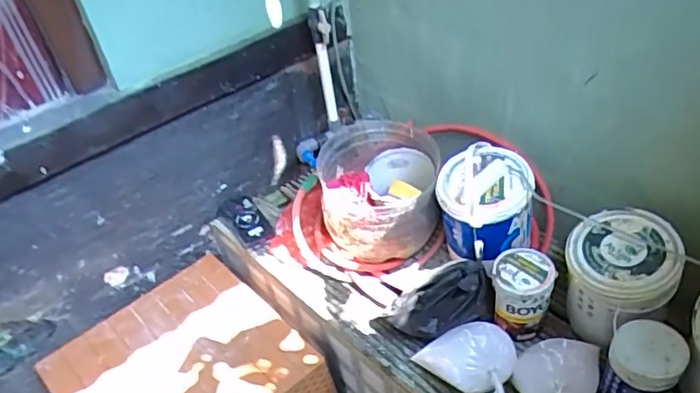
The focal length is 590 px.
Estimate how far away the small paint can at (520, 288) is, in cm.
109.3
